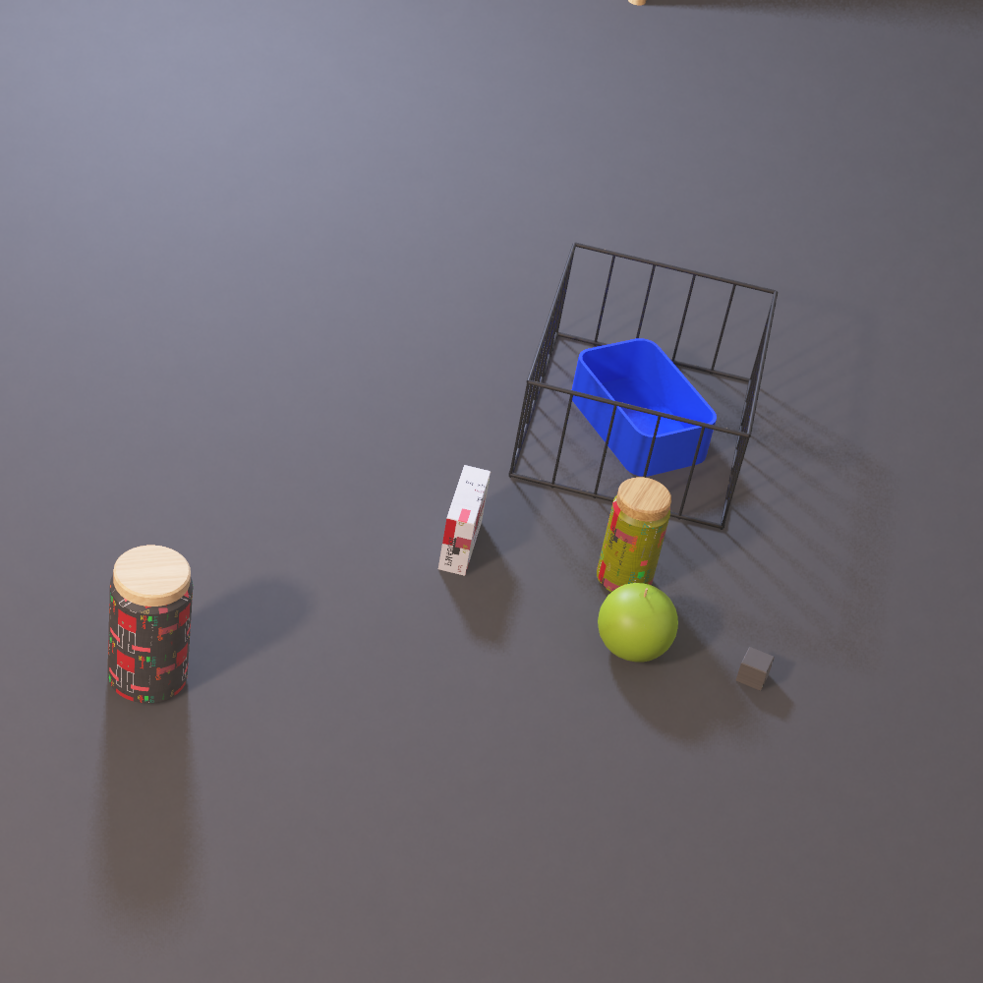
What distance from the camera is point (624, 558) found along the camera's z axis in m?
2.17

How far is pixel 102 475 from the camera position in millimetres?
2236

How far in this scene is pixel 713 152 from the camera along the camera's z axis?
9.558 ft

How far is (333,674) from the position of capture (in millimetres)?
2064

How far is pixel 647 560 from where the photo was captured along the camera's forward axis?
2170 mm

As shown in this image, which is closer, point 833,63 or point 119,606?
point 119,606

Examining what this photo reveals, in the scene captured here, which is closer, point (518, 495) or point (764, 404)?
point (518, 495)

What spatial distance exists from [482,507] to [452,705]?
252mm

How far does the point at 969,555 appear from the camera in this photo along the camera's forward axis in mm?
2338

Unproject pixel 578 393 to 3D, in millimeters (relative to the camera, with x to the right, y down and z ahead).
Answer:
(94, -105, 2234)

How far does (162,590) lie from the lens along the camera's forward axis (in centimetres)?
191.2

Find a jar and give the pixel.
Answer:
(634, 534)

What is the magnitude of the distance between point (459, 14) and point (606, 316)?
747mm

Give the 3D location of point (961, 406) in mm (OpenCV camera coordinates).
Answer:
(577, -104, 2547)

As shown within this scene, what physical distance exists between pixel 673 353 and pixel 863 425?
243mm

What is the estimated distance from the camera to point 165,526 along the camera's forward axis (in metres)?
2.19

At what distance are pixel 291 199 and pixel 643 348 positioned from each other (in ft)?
1.74

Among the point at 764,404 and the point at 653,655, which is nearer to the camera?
the point at 653,655

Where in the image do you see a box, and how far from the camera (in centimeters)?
(464, 520), 215.0 centimeters
